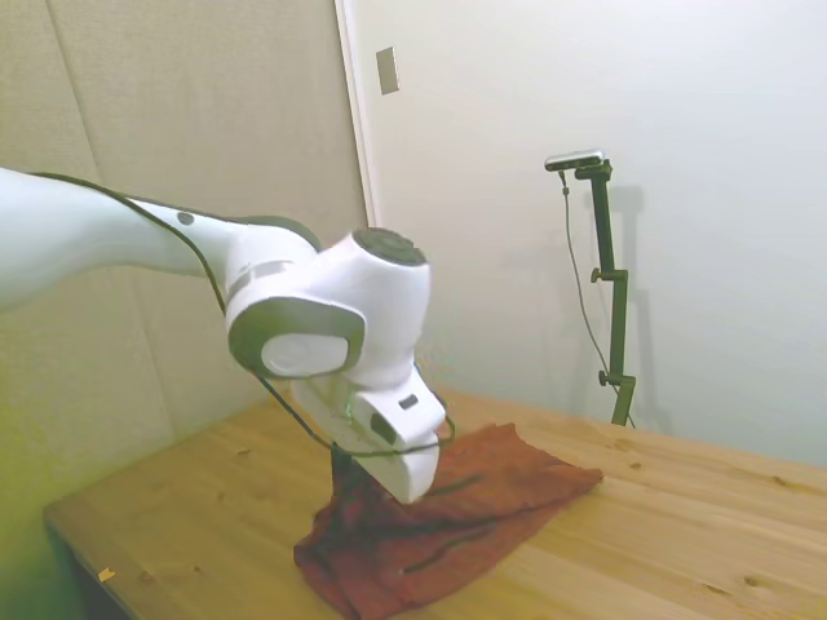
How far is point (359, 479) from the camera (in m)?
0.583
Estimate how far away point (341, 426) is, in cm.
54.9
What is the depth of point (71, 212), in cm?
36.5
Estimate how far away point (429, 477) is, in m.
0.510
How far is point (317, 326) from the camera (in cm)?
40.0
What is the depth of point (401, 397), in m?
0.488
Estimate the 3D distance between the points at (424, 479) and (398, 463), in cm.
3.2
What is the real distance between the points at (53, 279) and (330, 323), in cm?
20.1
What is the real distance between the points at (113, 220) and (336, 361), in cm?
21.3
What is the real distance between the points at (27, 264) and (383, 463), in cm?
34.4
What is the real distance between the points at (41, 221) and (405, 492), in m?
0.378
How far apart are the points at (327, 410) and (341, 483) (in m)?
0.104
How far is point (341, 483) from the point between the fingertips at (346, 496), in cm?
3.2
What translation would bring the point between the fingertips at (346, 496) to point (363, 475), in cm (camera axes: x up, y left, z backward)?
3.7, -2.4, 3.7
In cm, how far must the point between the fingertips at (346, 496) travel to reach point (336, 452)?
7.4
